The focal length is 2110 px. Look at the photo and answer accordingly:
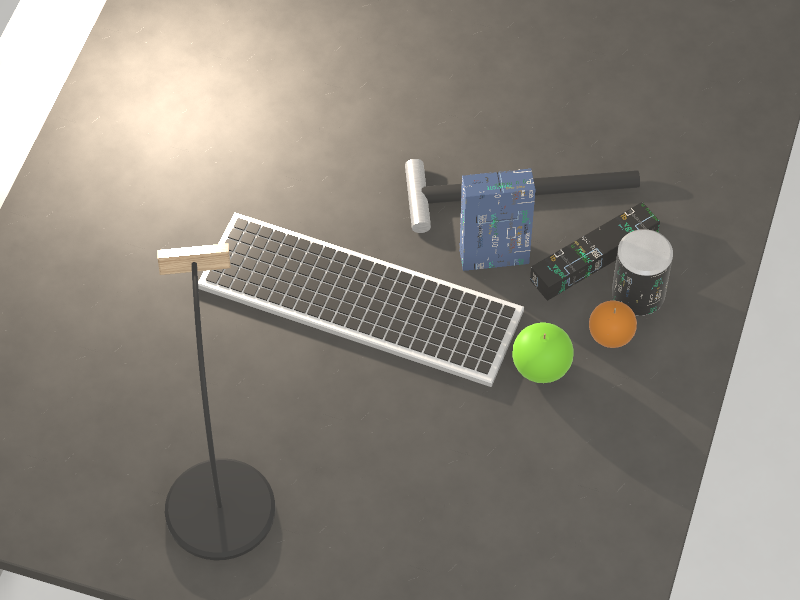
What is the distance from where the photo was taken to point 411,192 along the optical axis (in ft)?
9.781

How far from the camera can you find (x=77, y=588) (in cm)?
270.2

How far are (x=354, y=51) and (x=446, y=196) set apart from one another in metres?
0.310

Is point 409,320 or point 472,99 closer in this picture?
point 409,320

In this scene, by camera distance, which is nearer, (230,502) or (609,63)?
(230,502)

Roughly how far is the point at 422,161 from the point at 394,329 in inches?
11.12

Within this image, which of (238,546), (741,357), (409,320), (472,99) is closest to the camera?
(238,546)

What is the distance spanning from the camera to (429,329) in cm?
287.0

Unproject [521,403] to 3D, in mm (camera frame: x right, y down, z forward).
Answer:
(163, 139, 2825)

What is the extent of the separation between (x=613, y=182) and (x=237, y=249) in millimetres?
540

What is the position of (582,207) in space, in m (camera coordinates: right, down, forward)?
(0.259, -0.131, 2.994)

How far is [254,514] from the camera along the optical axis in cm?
271.9

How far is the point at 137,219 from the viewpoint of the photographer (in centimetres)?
298.7

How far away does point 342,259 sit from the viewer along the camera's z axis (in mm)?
2929

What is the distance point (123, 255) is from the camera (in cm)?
295.5

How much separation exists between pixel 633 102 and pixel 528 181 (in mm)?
367

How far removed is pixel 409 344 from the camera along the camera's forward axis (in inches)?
112.40

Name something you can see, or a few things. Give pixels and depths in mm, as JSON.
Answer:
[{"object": "box", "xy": [589, 252], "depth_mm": 2909}, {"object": "hammer", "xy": [543, 187], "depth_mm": 2986}]
